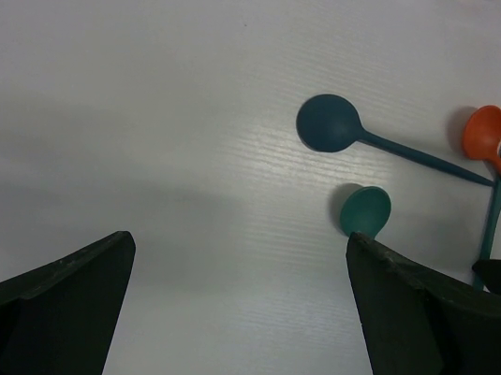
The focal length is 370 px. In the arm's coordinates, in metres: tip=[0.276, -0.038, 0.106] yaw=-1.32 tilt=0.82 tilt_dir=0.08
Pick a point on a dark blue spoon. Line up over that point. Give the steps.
Dark blue spoon: pixel (328, 123)
Going straight down, the gripper lands at: (216, 209)
Gap right in the picture ≈ 0.080 m
Gap up in the picture ≈ 0.061 m
Picture right, in the arm's axes = (cos(yaw), sin(yaw)) = (cos(-1.32), sin(-1.32)) = (0.248, -0.969)
Picture up, in the arm's axes = (-sin(yaw), cos(yaw)) = (0.969, 0.248)
Move = gap right × picture right + gap up × picture up = 0.080 × (0.248, -0.969) + 0.061 × (0.969, 0.248) = (0.079, -0.062) m
New position = tip + move = (0.276, -0.038) + (0.079, -0.062) = (0.355, -0.100) m
Distance to move = √(0.079² + (-0.062)²) = 0.100 m
Lined up before the move (within 0.02 m)? 0.100 ≥ 0.02, so no
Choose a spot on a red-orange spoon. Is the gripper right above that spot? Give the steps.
Red-orange spoon: pixel (484, 129)
Going straight down, the gripper lands at: (216, 209)
Gap right in the picture ≈ 0.208 m
Gap up in the picture ≈ 0.059 m
Picture right, in the arm's axes = (cos(yaw), sin(yaw)) = (cos(-1.32), sin(-1.32)) = (0.248, -0.969)
Picture up, in the arm's axes = (-sin(yaw), cos(yaw)) = (0.969, 0.248)
Move = gap right × picture right + gap up × picture up = 0.208 × (0.248, -0.969) + 0.059 × (0.969, 0.248) = (0.109, -0.187) m
New position = tip + move = (0.276, -0.038) + (0.109, -0.187) = (0.385, -0.225) m
Distance to move = √(0.109² + (-0.187)²) = 0.216 m
Lined up (within 0.02 m)? 0.216 ≥ 0.02, so no
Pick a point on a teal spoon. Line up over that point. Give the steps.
Teal spoon: pixel (367, 208)
Going straight down, the gripper lands at: (216, 209)
Gap right in the picture ≈ 0.110 m
Gap up in the picture ≈ 0.000 m
Picture right, in the arm's axes = (cos(yaw), sin(yaw)) = (cos(-1.32), sin(-1.32)) = (0.248, -0.969)
Picture up, in the arm's axes = (-sin(yaw), cos(yaw)) = (0.969, 0.248)
Move = gap right × picture right + gap up × picture up = 0.110 × (0.248, -0.969) + 0.000 × (0.969, 0.248) = (0.027, -0.107) m
New position = tip + move = (0.276, -0.038) + (0.027, -0.107) = (0.303, -0.145) m
Distance to move = √(0.027² + (-0.107)²) = 0.110 m
Lined up before the move (within 0.02 m)? 0.110 ≥ 0.02, so no
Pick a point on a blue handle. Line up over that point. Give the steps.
Blue handle: pixel (425, 159)
Going straight down, the gripper lands at: (216, 209)
Gap right in the picture ≈ 0.163 m
Gap up in the picture ≈ 0.036 m
Picture right, in the arm's axes = (cos(yaw), sin(yaw)) = (cos(-1.32), sin(-1.32)) = (0.248, -0.969)
Picture up, in the arm's axes = (-sin(yaw), cos(yaw)) = (0.969, 0.248)
Move = gap right × picture right + gap up × picture up = 0.163 × (0.248, -0.969) + 0.036 × (0.969, 0.248) = (0.075, -0.149) m
New position = tip + move = (0.276, -0.038) + (0.075, -0.149) = (0.351, -0.187) m
Distance to move = √(0.075² + (-0.149)²) = 0.167 m
Lined up before the move (within 0.02 m)? 0.167 ≥ 0.02, so no
